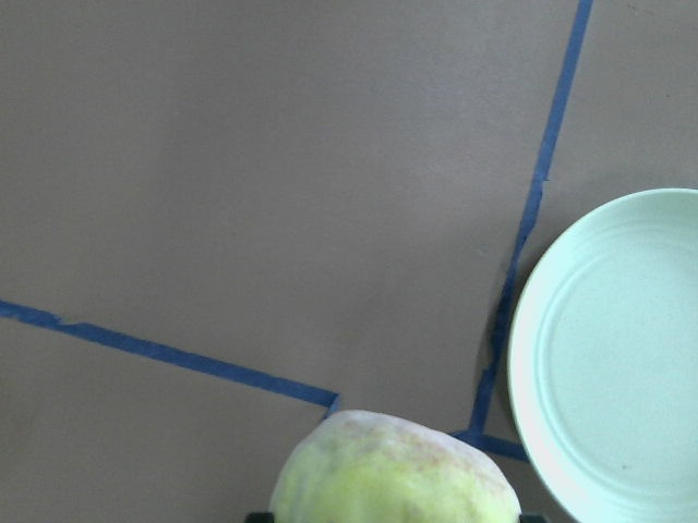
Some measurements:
> From this vantage point, how far off is the surface at x=119, y=450?
~30.9 cm.
> What distance separates the surface at x=640, y=63 from the camera?
~36.2 cm.
> What depth does the camera see the surface at x=99, y=454 at?
~30.8 cm.
> Tell me the distance between the surface at x=414, y=238 and the surface at x=99, y=454.
~24.0 cm.
> Please estimate how far the surface at x=119, y=450 lies from the surface at x=640, y=63.
~44.0 cm.
> I'm wondering how far the surface at x=68, y=379 is from the surface at x=572, y=268.
~32.6 cm.
